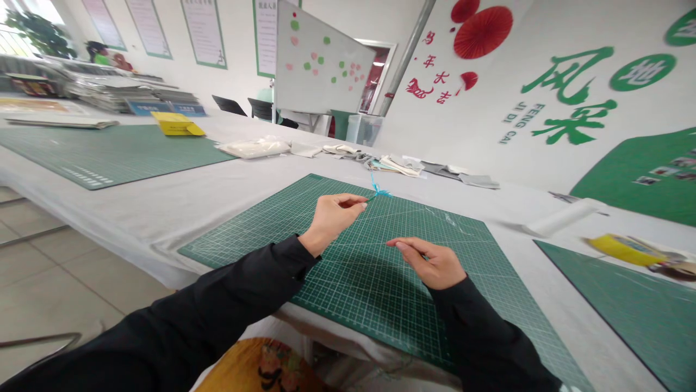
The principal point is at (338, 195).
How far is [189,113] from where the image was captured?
1.14 metres

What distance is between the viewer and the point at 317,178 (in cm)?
60.5

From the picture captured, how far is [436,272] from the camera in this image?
0.707 feet

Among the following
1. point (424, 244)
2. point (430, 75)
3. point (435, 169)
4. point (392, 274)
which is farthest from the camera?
point (430, 75)

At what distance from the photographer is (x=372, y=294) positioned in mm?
260

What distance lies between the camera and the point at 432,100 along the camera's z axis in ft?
7.34

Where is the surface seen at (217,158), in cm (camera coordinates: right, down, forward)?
(-44.9, -18.1, 62.3)

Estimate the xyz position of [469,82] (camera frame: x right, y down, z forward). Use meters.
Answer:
(1.491, -1.699, 1.914)

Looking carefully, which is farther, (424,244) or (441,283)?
(424,244)

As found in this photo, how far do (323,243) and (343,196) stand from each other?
10.0cm

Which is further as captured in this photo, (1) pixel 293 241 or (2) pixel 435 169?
(2) pixel 435 169

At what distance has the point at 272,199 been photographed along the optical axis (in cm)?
44.8

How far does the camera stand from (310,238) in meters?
0.23

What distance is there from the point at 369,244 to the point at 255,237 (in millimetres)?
228

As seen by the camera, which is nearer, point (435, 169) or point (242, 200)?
point (242, 200)

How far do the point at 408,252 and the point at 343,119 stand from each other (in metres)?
2.33

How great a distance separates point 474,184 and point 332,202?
0.94m

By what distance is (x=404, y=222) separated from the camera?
1.470ft

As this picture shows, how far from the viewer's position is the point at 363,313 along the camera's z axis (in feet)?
0.76

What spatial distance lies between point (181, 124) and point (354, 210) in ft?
3.28

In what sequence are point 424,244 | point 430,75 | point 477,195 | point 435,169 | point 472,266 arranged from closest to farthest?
point 424,244 < point 472,266 < point 477,195 < point 435,169 < point 430,75

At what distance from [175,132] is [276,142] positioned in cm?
45.5

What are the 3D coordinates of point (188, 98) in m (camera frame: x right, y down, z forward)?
(-1.008, -0.851, 1.125)
